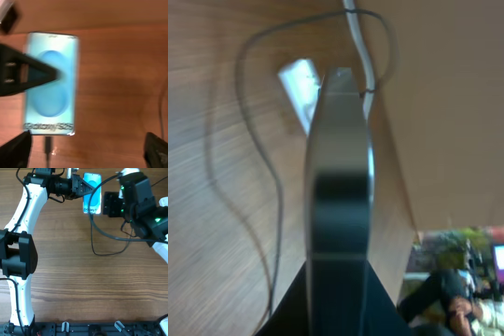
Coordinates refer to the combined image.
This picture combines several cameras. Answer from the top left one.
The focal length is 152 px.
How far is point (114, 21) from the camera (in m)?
0.479
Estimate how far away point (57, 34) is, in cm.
21.3
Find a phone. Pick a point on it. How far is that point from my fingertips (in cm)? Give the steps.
Where the fingertips would meet: pixel (87, 139), depth ≈ 9.5 cm
Phone: pixel (53, 84), depth ≈ 20.6 cm
Ahead = object depth − fingertip depth = 20.6 − 9.5 = 11.1 cm
Right of the fingertips ≈ -4.8 cm
Down from the fingertips ≈ -3.4 cm
Distance = √(ahead² + right² + down²) = √(11.1² + (-4.8)² + (-3.4)²) = 12.6 cm
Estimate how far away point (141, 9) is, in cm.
42.7
